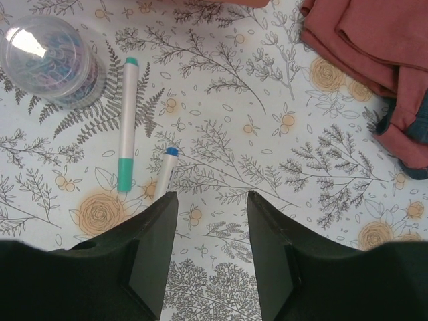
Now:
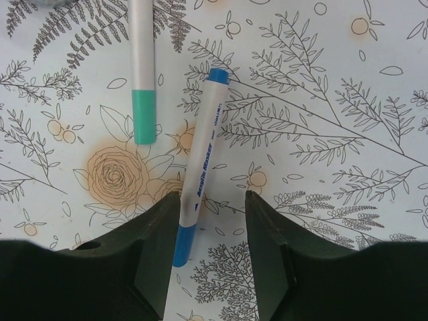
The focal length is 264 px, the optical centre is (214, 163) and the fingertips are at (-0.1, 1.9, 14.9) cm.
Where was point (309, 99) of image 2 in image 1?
[224, 166]
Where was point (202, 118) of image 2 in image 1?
[162, 175]
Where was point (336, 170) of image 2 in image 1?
[243, 208]
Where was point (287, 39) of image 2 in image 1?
[211, 133]
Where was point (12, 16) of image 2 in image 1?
[44, 112]
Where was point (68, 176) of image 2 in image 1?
[64, 214]
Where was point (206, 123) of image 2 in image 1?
[165, 178]
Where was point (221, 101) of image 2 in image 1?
[173, 166]
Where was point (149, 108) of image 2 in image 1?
[128, 169]
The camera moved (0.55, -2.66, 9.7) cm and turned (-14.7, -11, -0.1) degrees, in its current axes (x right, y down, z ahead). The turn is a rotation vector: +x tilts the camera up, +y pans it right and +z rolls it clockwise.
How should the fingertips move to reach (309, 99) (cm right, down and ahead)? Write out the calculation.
In image 1: (224, 166)
Lens distortion: small
Without the rotation = (224, 166) rotated by (14.7, 11, 0.1) degrees = (277, 96)
Shift in x = 277 − 309 = -32 px
Pixels from centre = 277 − 214 = 63 px
Depth = (focal length × move right − pixels from centre × move ahead) ÷ shift = (264 × 0.55 − 63 × 9.7) ÷ (-32) = (145.2 − 611.1) ÷ (-32) = -465.9 ÷ (-32) = 14.6 cm
Right of the camera = (x − centre x) × depth ÷ focal length = (309 − 214) × 14.6 ÷ 264 = 5.3 cm
Down from the camera = (y − centre y) × depth ÷ focal length = (99 − 163) × 14.6 ÷ 264 = -3.5 cm
From the fingertips = (right, down, depth) − fingertips = (5.3, -3.5, 14.6) − (-0.1, 1.9, 14.9) = (5.4, -5.4, -0.3) cm
If I closed now, would that point be between the fingertips? no
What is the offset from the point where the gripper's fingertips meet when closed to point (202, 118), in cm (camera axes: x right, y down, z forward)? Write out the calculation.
In image 1: (162, 175)
Lens distortion: small
Without the rotation = (162, 175) rotated by (14.7, 11, 0.1) degrees = (213, 107)
Shift in x = 213 − 202 = 11 px
Pixels from centre = 213 − 214 = -1 px
Depth = (focal length × move right − pixels from centre × move ahead) ÷ shift = (264 × 0.55 − (-1) × 9.7) ÷ 11 = (145.2 − (-9.7)) ÷ 11 = 154.9 ÷ 11 = 14.1 cm
Right of the camera = (x − centre x) × depth ÷ focal length = (202 − 214) × 14.1 ÷ 264 = -0.6 cm
Down from the camera = (y − centre y) × depth ÷ focal length = (118 − 163) × 14.1 ÷ 264 = -2.4 cm
From the fingertips = (right, down, depth) − fingertips = (-0.6, -2.4, 14.1) − (-0.1, 1.9, 14.9) = (-0.5, -4.3, -0.8) cm
If I closed now, would that point be between the fingertips? no
